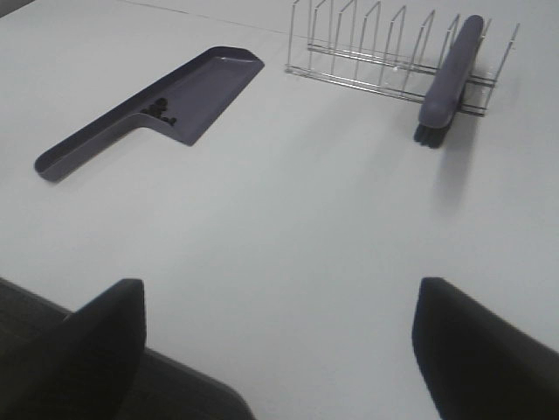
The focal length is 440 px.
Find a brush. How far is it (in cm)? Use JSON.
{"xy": [449, 74], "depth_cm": 46.6}
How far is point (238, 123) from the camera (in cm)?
60.9
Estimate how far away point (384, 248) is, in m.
0.453
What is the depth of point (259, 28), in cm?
80.9
